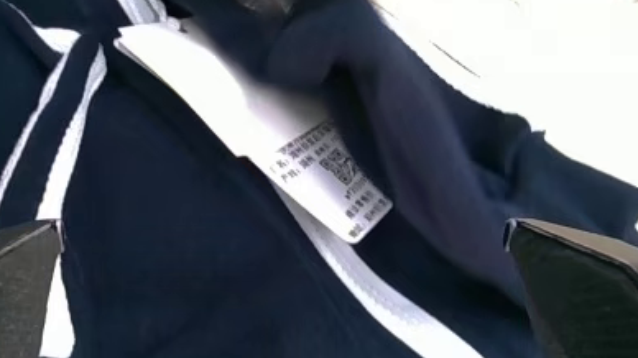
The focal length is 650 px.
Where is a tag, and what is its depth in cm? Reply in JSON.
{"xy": [277, 128], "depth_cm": 23.5}
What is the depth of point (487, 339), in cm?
21.6
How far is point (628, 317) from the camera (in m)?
0.072
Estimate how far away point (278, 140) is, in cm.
23.2
